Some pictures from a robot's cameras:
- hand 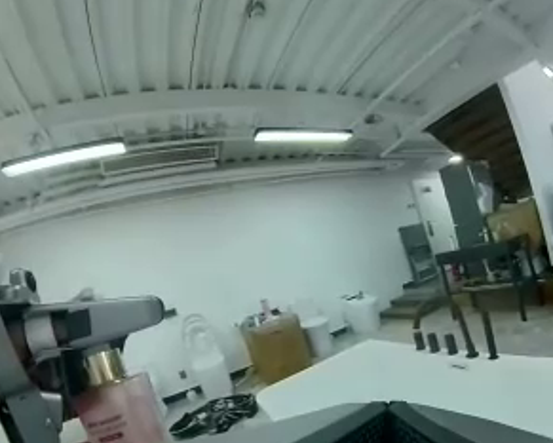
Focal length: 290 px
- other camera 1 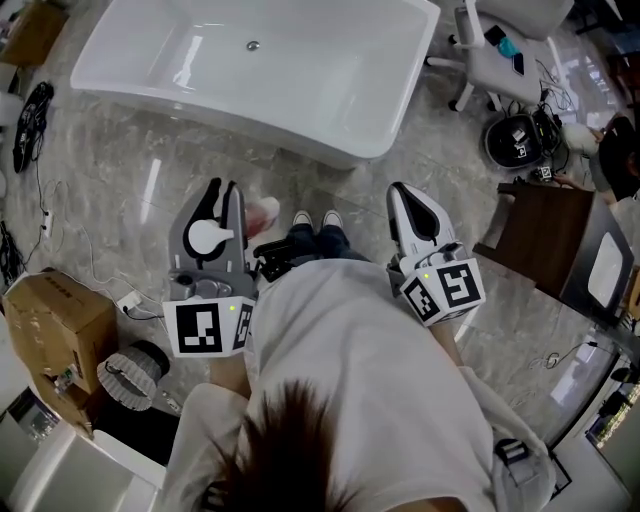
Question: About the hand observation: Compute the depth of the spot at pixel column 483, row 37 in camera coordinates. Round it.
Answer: 2.2 m.

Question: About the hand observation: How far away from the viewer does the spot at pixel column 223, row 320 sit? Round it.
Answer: 3.7 m.

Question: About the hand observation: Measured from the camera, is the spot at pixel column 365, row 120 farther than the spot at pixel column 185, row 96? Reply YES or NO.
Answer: YES.

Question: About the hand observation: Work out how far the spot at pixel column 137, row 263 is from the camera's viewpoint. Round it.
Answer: 3.7 m.

